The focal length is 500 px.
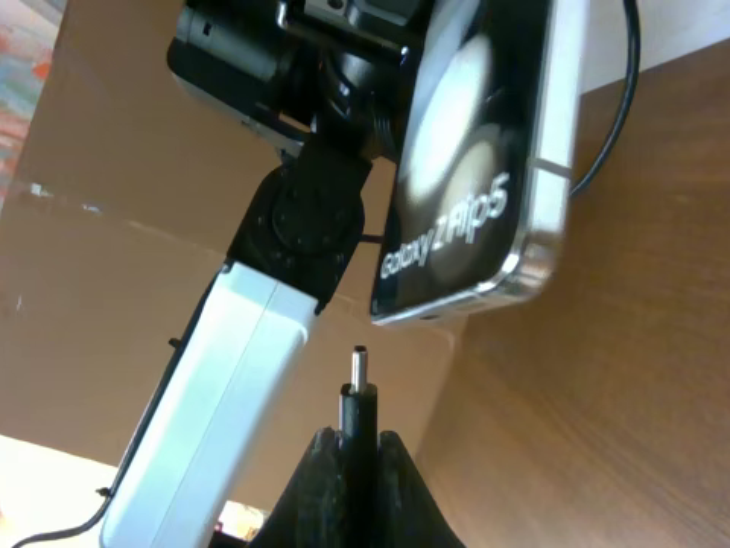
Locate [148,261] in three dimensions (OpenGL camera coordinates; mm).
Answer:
(-340, 21, -775)

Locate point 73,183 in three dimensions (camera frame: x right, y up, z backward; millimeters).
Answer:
(-446, 139, -752)

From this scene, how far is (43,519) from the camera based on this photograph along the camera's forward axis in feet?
6.040

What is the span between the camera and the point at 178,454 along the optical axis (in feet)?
0.835

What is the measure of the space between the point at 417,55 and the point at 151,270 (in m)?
0.697

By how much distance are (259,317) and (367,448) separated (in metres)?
0.176

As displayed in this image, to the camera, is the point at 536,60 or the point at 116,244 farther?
the point at 116,244

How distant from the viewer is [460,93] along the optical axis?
0.104 meters

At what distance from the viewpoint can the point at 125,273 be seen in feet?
2.530

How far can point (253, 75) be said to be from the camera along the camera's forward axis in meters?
0.250

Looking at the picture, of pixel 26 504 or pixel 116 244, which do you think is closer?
pixel 116 244

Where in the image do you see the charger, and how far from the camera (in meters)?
[358,410], 0.087 meters

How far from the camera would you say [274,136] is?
25.7cm

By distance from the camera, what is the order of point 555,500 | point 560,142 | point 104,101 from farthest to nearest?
point 104,101 > point 555,500 > point 560,142

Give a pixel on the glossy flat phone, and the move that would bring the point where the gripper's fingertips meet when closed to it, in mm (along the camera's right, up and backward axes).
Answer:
[476, 168], offset (19, 52, 12)

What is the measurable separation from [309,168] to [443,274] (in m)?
0.175

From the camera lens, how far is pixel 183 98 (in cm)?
76.1

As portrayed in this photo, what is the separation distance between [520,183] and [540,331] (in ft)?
1.938

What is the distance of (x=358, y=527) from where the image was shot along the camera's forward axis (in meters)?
0.081
